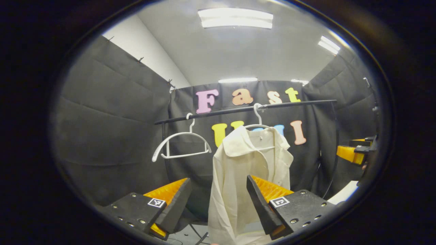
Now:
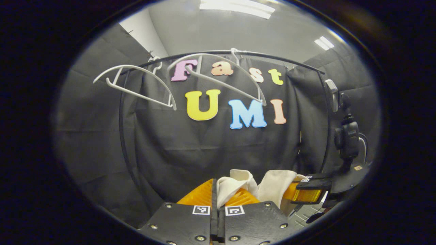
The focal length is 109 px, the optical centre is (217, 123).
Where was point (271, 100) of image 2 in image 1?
[291, 123]
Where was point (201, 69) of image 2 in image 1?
[223, 99]
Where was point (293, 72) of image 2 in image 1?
[308, 88]
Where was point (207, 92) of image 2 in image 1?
[231, 124]
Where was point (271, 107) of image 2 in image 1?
[291, 129]
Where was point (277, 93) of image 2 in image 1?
[296, 114]
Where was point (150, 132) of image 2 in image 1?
[184, 161]
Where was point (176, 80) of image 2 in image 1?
[201, 112]
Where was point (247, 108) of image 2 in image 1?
hidden
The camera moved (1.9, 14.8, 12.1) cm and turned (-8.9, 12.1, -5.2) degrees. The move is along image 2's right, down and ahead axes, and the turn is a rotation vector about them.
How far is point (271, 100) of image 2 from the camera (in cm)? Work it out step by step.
In image 1: (291, 123)
Lens distortion: too large to triangulate
Depth ≈ 91.7 cm
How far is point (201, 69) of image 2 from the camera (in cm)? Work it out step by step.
In image 1: (223, 99)
Lens distortion: too large to triangulate
Depth ≈ 101.2 cm
